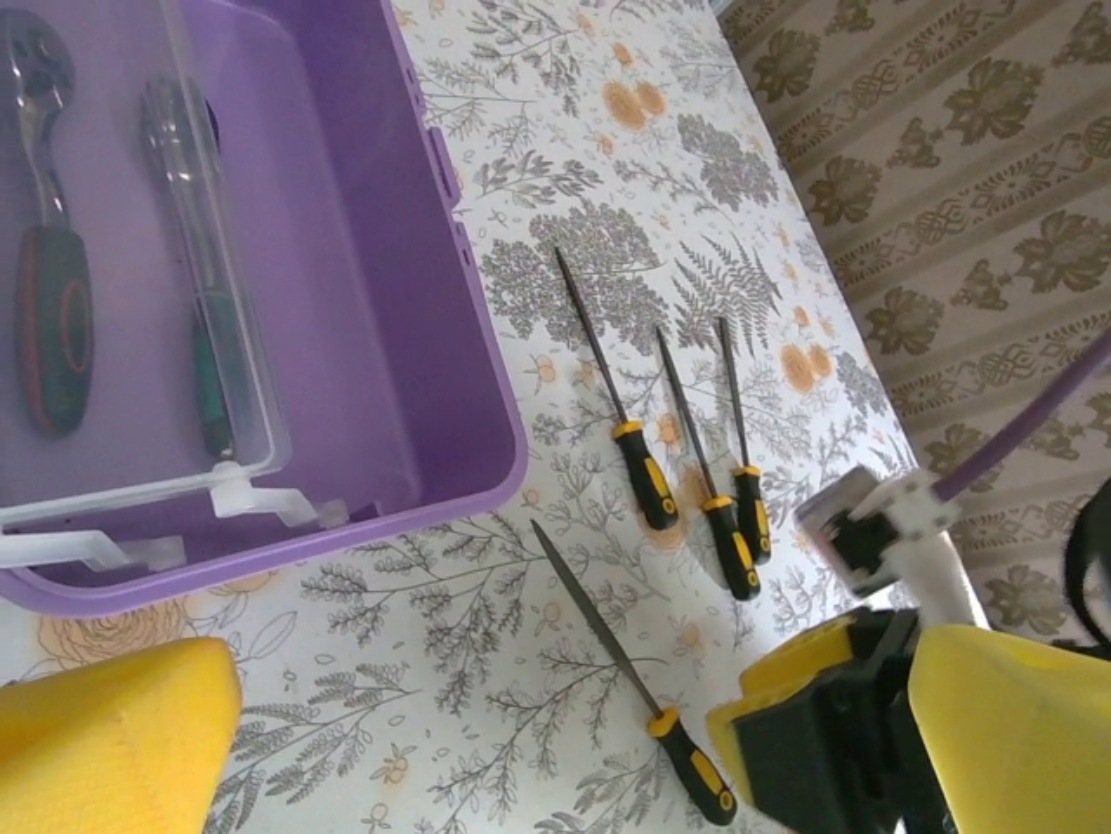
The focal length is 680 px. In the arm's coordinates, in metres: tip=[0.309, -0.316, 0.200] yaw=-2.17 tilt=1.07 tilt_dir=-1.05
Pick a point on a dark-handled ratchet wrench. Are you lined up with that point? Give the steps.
Dark-handled ratchet wrench: at (47, 296)
Going straight down, the gripper lands at: (233, 715)
Error right in the picture ≈ -0.085 m
Error up in the picture ≈ 0.121 m
Picture right, in the arm's axes = (cos(yaw), sin(yaw)) = (cos(-2.17), sin(-2.17)) = (-0.564, -0.826)
Picture up, in the arm's axes = (-sin(yaw), cos(yaw)) = (0.826, -0.564)
Move = error right × picture right + error up × picture up = -0.085 × (-0.564, -0.826) + 0.121 × (0.826, -0.564) = (0.148, 0.002) m
Target = tip + move = (0.309, -0.316) + (0.148, 0.002) = (0.457, -0.314) m
Distance to move = √(0.148² + 0.002²) = 0.148 m
Lined up (within 0.02 m)? 0.148 ≥ 0.02, so no
